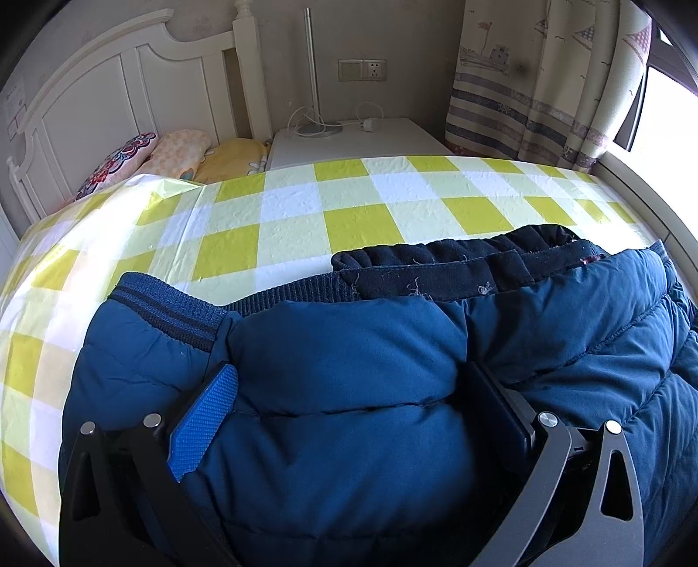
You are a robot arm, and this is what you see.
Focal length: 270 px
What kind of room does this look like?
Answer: It looks like a bedroom.
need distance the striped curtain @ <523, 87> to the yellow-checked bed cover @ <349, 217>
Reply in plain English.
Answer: About 73.1 cm, straight-line.
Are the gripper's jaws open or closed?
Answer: They are open.
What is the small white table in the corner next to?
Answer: The small white table is next to the bed's headboard.
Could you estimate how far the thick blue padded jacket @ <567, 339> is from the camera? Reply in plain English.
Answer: Looks like 9.6 cm.
